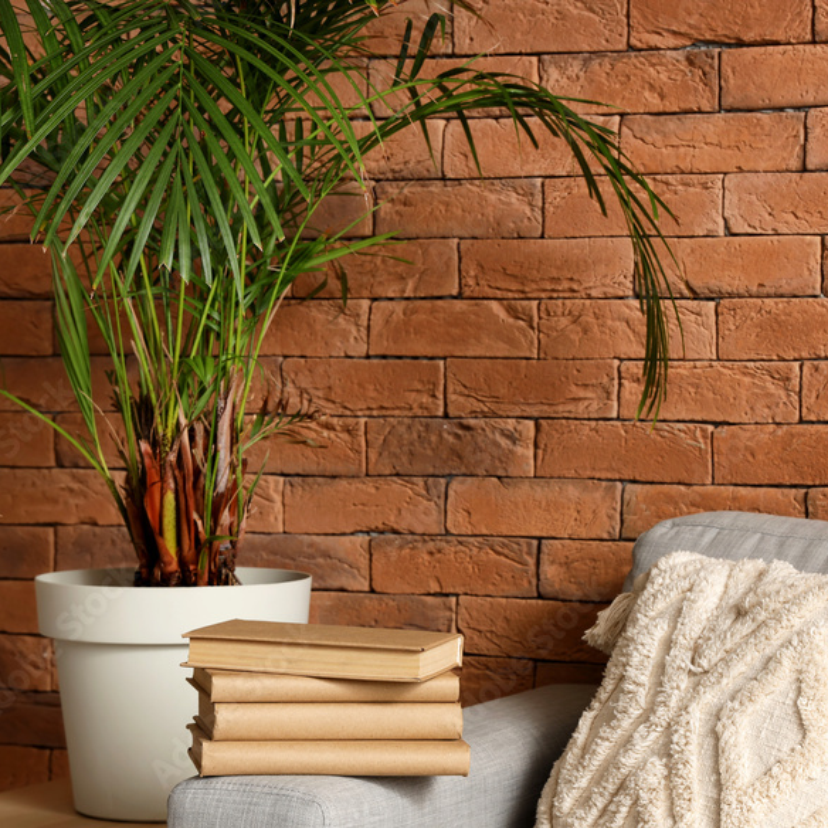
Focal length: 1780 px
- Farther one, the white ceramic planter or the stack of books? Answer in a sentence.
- It would be the white ceramic planter.
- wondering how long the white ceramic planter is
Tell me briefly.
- Maybe 0.26 m.
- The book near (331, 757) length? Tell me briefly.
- Maybe 0.22 m.
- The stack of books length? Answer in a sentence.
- My estimate is 0.21 m.
